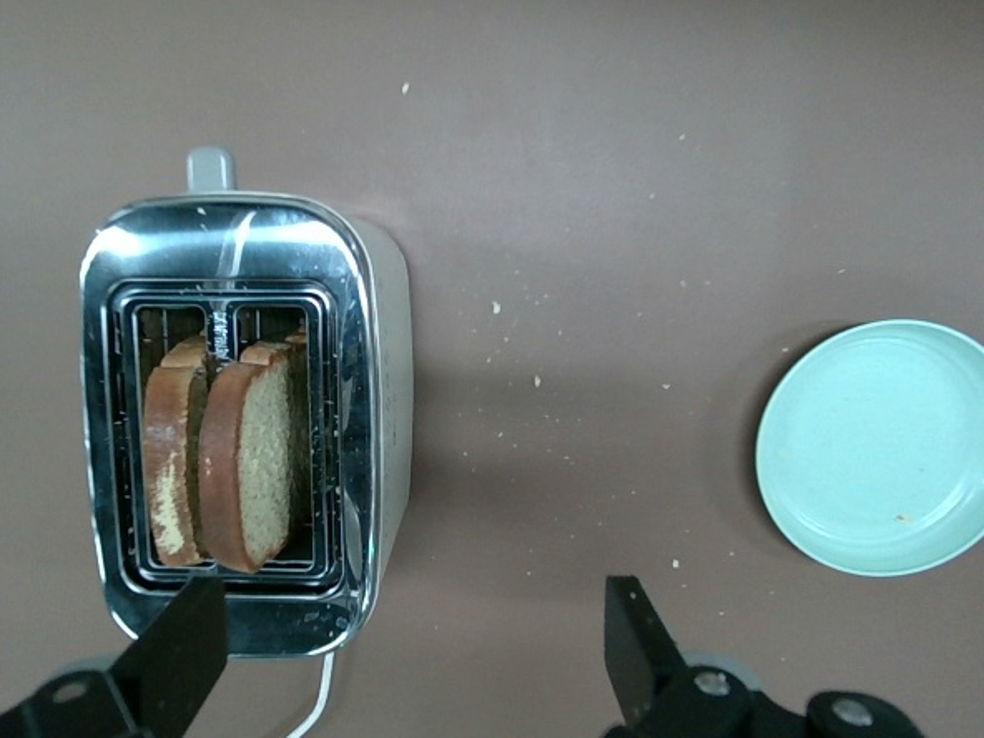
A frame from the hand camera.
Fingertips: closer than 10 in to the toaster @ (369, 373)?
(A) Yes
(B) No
A
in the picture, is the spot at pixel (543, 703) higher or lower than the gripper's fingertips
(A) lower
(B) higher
A
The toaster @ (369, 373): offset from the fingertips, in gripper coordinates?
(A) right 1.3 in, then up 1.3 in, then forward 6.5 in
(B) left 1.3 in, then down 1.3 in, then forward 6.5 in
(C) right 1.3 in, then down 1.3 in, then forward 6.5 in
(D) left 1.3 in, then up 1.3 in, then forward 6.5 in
D
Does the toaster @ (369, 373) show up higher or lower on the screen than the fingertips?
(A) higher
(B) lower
A
